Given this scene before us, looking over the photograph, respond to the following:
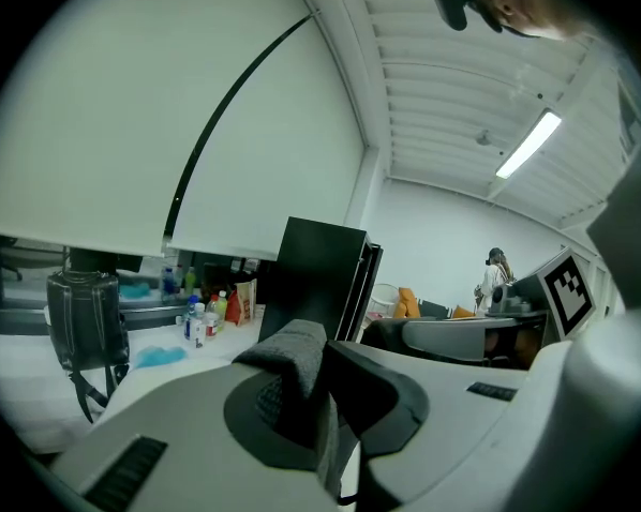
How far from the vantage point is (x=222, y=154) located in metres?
0.567

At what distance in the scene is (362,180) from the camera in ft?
6.657

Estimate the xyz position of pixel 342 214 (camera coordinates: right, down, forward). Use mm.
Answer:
(267, -508, 1943)

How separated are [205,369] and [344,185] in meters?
1.919

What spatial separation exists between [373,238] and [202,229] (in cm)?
272.9

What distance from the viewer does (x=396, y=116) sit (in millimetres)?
1614

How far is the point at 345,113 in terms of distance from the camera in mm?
1310

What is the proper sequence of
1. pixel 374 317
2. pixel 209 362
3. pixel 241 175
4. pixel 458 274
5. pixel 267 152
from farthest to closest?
pixel 458 274 → pixel 374 317 → pixel 267 152 → pixel 241 175 → pixel 209 362

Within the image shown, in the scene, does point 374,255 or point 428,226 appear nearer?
point 374,255

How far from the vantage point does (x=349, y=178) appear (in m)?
1.851

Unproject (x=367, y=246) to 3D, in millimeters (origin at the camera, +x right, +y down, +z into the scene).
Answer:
(219, -43, 745)

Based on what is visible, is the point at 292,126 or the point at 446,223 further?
the point at 446,223

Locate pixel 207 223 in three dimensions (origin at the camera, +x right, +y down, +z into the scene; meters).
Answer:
(-0.481, -0.140, 0.609)

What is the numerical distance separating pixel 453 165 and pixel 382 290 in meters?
2.476

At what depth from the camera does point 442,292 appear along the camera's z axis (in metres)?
2.381

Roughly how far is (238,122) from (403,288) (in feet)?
8.872

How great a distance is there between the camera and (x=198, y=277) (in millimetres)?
989

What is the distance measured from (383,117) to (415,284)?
8.507 feet

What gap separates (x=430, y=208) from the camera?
8.353 feet

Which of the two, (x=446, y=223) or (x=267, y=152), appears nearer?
(x=267, y=152)

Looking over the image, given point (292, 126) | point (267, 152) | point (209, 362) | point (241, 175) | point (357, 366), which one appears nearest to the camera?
point (357, 366)

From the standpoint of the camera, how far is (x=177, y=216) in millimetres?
491

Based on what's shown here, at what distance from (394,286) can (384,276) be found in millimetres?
257
